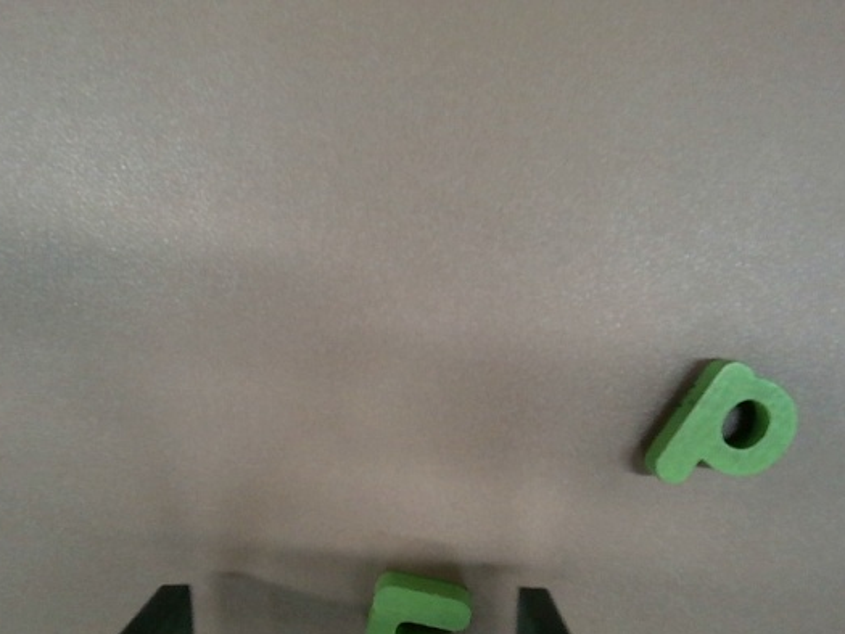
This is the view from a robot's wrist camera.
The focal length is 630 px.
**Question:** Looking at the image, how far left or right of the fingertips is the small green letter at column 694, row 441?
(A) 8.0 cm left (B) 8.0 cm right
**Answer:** B

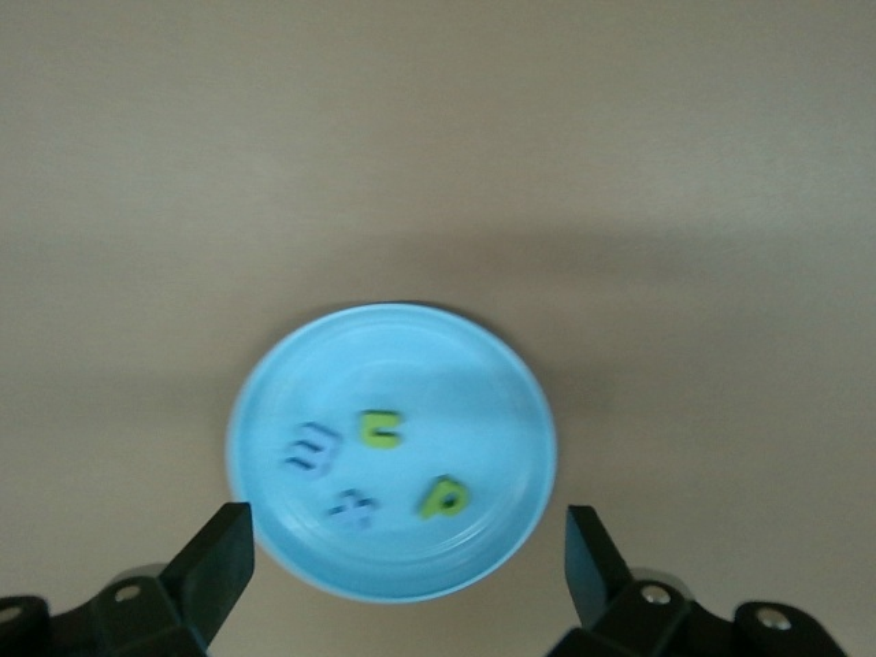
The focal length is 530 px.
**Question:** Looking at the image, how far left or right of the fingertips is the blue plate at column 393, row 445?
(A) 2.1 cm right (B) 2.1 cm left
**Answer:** B

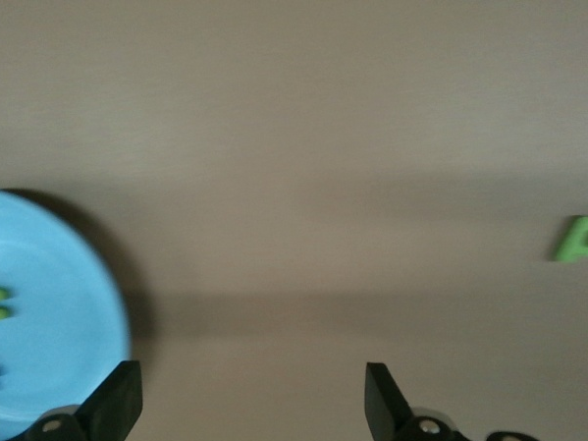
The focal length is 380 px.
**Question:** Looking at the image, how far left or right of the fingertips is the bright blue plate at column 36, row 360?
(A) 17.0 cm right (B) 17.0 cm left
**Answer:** B

